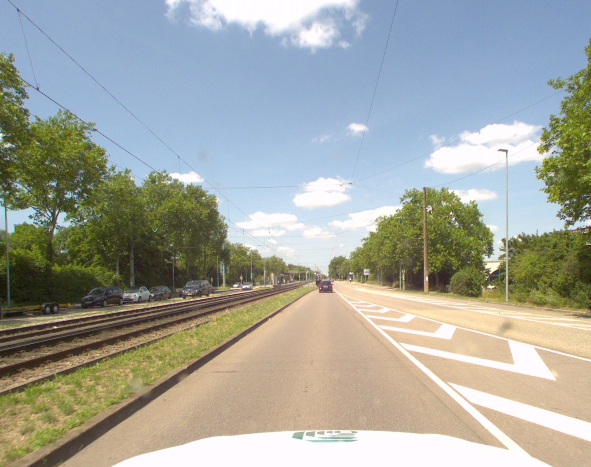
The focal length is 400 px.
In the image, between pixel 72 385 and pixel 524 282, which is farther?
pixel 524 282

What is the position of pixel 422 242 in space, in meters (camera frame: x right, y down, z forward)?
(16.73, 1.28, 51.78)

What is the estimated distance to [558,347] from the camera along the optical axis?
850 cm

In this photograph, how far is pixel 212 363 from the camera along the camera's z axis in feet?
24.7

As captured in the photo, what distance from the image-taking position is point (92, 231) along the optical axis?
167 ft

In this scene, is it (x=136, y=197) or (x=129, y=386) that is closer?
(x=129, y=386)

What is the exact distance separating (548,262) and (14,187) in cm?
3492

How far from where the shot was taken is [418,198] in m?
55.1

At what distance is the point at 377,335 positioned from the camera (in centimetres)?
1087

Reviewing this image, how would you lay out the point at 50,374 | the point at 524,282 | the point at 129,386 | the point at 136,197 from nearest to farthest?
the point at 129,386 < the point at 50,374 < the point at 524,282 < the point at 136,197

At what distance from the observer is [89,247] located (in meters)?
49.0

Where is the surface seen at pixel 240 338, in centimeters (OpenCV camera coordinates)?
(-142, 277, 1053)

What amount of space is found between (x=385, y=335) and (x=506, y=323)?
5.80 metres

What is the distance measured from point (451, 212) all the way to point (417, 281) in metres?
13.6

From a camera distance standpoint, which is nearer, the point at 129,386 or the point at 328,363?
the point at 129,386

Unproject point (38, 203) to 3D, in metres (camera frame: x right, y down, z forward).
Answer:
(-21.89, -2.39, 36.50)

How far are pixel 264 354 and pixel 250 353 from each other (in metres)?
0.37

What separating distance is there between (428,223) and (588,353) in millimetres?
44215

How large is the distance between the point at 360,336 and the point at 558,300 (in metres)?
15.2

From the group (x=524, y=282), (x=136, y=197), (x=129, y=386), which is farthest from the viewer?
(x=136, y=197)

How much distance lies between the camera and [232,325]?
506 inches

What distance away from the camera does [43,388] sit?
527 cm

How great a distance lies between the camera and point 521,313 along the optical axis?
18.1 meters
